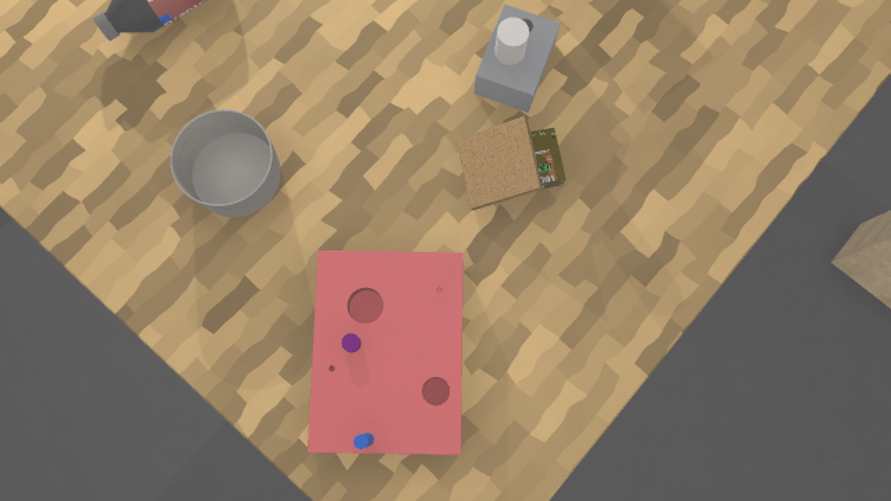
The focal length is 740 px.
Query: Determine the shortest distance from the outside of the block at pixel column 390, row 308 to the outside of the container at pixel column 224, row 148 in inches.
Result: 3
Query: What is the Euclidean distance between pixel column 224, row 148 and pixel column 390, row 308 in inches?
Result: 11
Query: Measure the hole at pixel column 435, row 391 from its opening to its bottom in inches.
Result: 1
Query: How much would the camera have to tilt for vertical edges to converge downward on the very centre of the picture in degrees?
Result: 12
